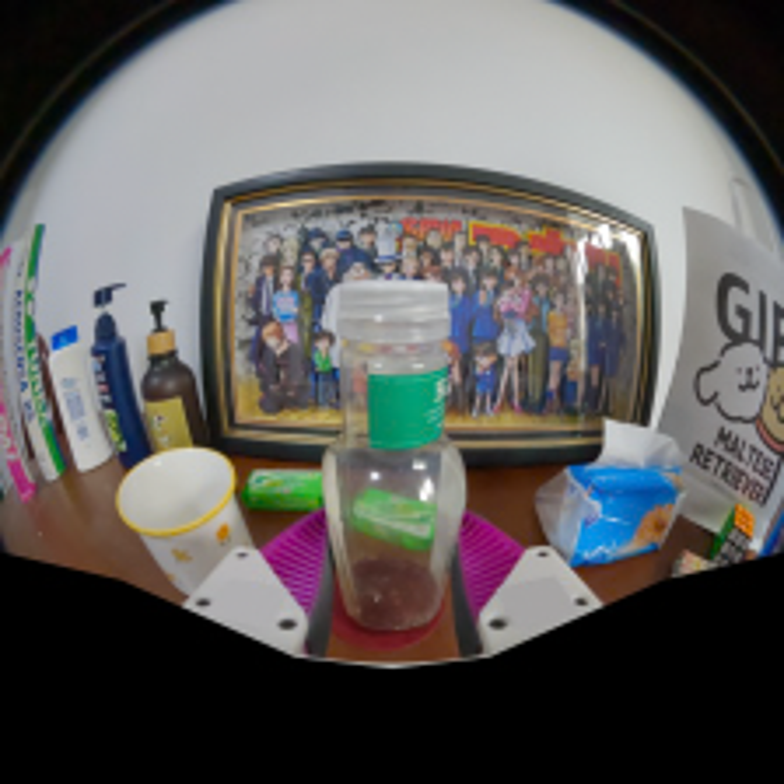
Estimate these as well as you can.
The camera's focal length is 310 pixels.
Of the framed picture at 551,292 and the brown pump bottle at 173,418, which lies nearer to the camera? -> In the depth comparison of the framed picture at 551,292 and the brown pump bottle at 173,418, the closer one is the brown pump bottle.
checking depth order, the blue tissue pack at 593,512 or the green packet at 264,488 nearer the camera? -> Of the blue tissue pack at 593,512 and the green packet at 264,488, the lower depth value goes to the blue tissue pack.
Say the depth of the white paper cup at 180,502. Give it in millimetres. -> Measured from the camera, the white paper cup at 180,502 is 191 millimeters away.
